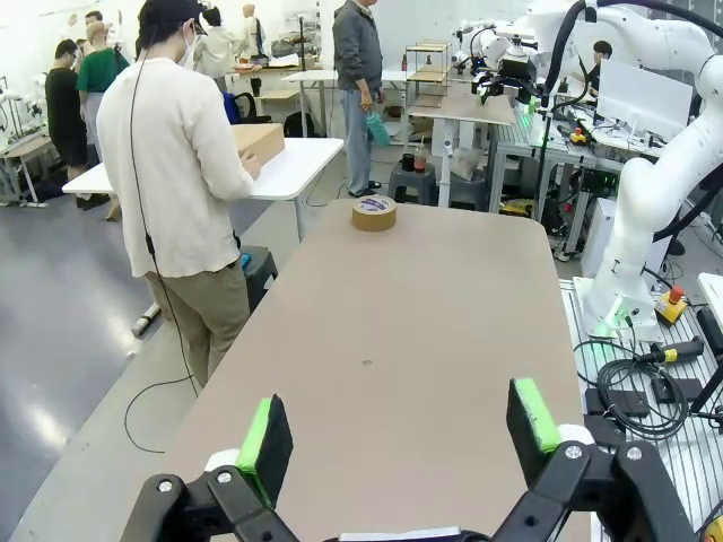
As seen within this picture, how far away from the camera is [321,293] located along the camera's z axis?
2.650ft

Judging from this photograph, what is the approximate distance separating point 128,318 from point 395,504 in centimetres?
211.3

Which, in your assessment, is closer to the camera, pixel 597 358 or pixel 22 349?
pixel 597 358

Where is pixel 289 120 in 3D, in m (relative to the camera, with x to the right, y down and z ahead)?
(-0.681, -1.547, 3.833)

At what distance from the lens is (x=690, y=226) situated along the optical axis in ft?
9.29

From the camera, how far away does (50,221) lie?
317.1cm

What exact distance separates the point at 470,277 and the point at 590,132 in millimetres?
1895

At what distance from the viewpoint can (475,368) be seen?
63.8 centimetres

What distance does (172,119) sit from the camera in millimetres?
827

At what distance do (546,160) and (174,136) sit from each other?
1948 mm

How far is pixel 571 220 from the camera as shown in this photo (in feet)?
7.65

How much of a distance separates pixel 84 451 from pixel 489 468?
1.69m

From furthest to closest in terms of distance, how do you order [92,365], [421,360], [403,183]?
[403,183], [92,365], [421,360]

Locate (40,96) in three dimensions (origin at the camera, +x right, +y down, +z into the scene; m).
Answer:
(-3.515, -1.984, 3.209)

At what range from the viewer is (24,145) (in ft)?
10.14

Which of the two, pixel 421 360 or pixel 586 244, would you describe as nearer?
pixel 421 360

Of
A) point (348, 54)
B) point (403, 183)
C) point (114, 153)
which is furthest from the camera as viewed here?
point (403, 183)

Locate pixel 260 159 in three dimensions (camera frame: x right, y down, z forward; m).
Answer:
(-0.350, -0.415, 1.396)

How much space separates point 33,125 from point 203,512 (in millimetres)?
5045

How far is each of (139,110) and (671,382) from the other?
1358 millimetres

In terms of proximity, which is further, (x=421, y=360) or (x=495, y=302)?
(x=495, y=302)

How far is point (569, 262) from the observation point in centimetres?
249.7

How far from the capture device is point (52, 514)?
109.6cm
